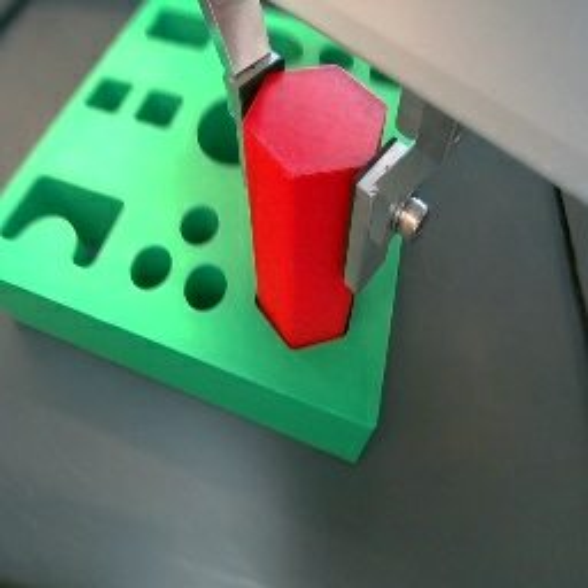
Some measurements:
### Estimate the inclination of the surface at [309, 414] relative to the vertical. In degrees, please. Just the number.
3

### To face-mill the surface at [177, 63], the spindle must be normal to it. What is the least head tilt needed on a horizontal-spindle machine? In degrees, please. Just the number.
88

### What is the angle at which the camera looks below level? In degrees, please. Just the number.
58

